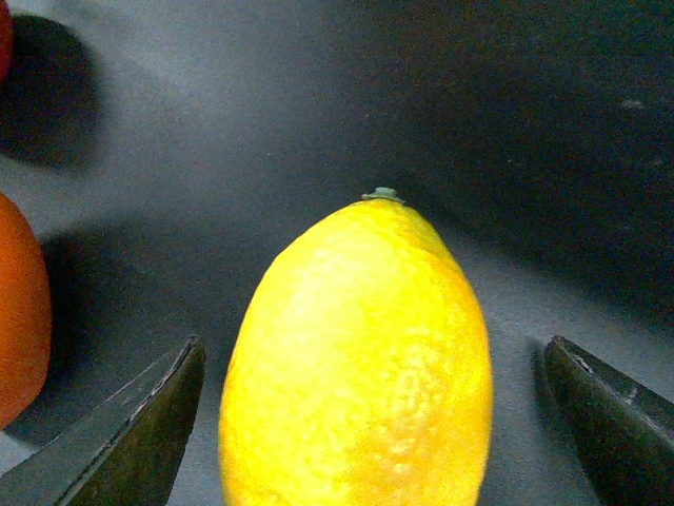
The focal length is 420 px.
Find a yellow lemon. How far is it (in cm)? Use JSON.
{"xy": [358, 358], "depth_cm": 6.8}
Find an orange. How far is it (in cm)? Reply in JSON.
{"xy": [16, 306], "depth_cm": 10.9}
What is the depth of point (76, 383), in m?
0.139
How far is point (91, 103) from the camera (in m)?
0.158
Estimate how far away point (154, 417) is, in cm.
7.7
